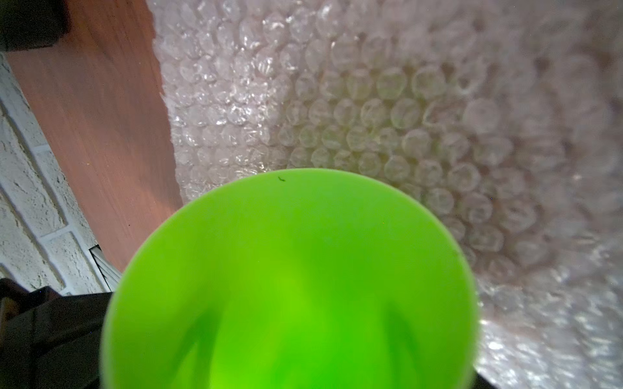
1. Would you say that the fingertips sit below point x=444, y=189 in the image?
yes
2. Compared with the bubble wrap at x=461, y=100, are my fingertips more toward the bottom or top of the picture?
bottom
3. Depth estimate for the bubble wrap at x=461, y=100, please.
6.4 cm
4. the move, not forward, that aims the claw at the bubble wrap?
right by 4.6 cm, up by 8.1 cm
